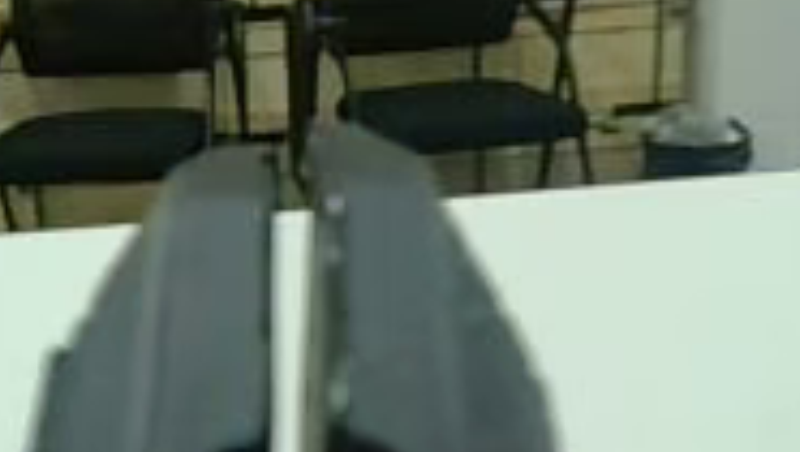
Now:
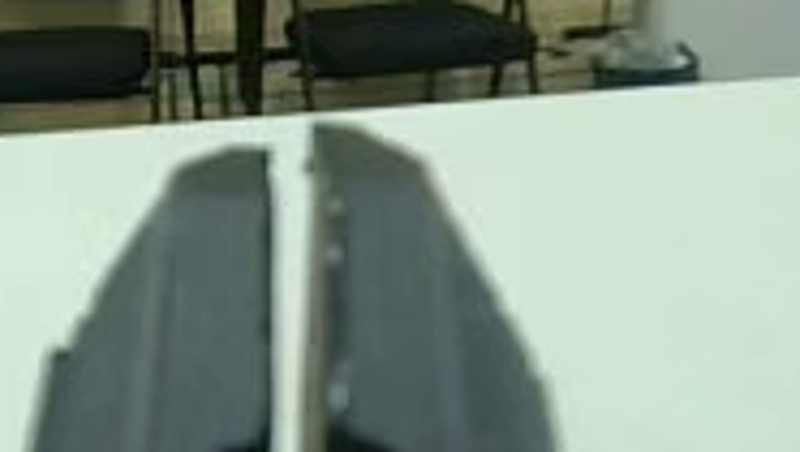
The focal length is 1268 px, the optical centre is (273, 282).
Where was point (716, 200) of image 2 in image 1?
[787, 286]
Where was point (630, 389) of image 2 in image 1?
out of view
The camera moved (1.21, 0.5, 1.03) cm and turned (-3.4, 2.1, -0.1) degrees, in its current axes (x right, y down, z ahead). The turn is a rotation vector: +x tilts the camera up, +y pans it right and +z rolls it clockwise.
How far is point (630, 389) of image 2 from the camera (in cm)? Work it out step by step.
In image 1: out of view, so can't triangulate
Depth ≈ 38.0 cm
